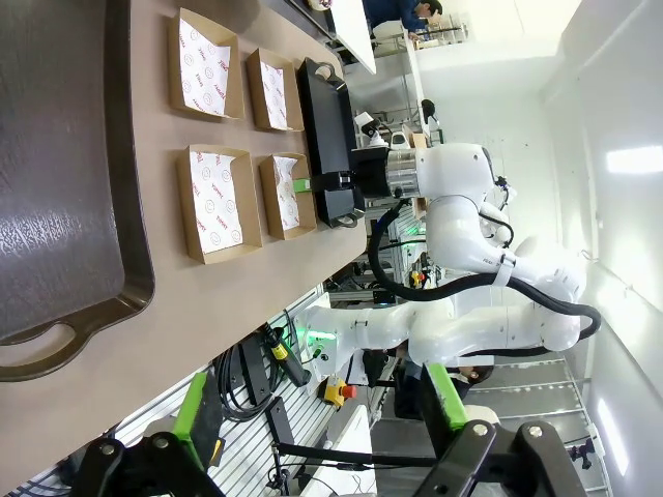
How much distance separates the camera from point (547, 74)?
3.318 meters

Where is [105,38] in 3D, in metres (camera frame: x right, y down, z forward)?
(-0.243, -0.230, 0.303)

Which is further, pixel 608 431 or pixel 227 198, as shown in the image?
pixel 608 431

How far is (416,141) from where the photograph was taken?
2.359 m

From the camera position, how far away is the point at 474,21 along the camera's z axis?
3.532 meters

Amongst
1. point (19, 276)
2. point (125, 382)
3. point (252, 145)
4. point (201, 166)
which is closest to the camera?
point (19, 276)

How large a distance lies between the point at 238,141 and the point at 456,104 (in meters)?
4.399

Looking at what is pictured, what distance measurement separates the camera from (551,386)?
3509 millimetres

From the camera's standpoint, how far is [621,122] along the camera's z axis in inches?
83.02

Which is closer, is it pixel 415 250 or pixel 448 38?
pixel 415 250

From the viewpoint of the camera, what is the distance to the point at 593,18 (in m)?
2.032

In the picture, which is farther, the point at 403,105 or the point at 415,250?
the point at 403,105

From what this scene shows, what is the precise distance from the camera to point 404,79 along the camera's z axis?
12.368 ft

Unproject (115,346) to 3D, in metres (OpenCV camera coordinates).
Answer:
(-0.213, 0.092, 0.321)

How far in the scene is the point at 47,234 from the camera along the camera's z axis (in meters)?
0.258

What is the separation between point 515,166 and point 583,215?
4.105 feet

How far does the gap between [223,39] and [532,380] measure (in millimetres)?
4479

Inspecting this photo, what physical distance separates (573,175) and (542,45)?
1433mm

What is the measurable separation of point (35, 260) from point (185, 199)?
0.209 m

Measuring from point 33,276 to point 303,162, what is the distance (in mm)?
574

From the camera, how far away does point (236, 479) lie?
0.665 metres

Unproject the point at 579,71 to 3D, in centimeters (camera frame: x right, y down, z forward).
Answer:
(229.9, -167.8, 263.3)

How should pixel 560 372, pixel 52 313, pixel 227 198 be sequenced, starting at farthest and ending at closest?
pixel 560 372, pixel 227 198, pixel 52 313
